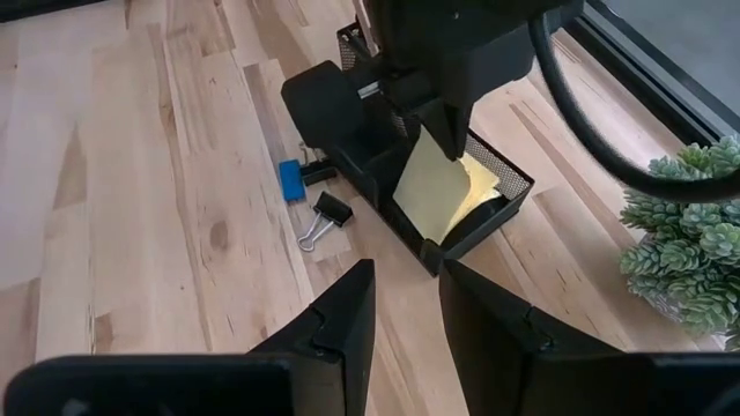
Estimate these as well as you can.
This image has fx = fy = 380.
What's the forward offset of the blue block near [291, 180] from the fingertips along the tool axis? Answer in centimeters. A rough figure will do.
about 25 cm

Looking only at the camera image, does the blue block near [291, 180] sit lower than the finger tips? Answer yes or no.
no

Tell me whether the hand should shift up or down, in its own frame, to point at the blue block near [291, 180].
down

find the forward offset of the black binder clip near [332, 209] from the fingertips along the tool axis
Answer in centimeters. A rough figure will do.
about 23 cm

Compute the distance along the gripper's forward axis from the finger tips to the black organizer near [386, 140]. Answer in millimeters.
about 264 mm

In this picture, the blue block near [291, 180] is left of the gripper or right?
left

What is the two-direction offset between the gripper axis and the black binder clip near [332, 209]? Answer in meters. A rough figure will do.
left: 0.05 m; down: 0.06 m

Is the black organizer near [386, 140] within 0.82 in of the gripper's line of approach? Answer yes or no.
yes

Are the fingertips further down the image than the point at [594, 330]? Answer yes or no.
no

